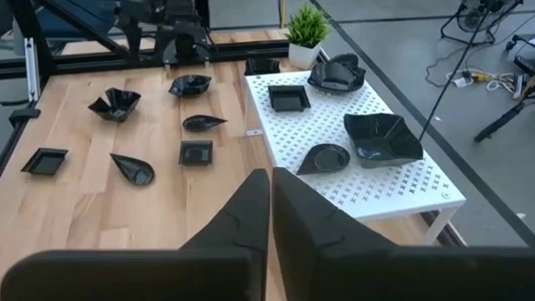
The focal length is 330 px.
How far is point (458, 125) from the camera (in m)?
2.142
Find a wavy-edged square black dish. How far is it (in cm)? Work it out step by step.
Position in the image: (288, 95)
Opposite edges: (270, 98), (308, 98)
Span in pixels = 308 - 270 = 38 px
Physical span: about 6.3 cm
Distance from the camera = focal length * physical span / span in pixels = 330 * 6.3 / 38 = 54.7 cm
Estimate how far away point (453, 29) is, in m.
3.133
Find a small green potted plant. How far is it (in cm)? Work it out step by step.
Position in the image: (308, 26)
Opposite edges: (291, 63), (316, 9)
Span in pixels = sqrt((316 - 291)^2 + (63 - 9)^2) = 60 px
Physical span: about 14.8 cm
Distance from the camera = focal length * physical span / span in pixels = 330 * 14.8 / 60 = 81.4 cm
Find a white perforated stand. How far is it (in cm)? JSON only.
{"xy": [379, 193], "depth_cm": 40.6}
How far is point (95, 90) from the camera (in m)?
0.801
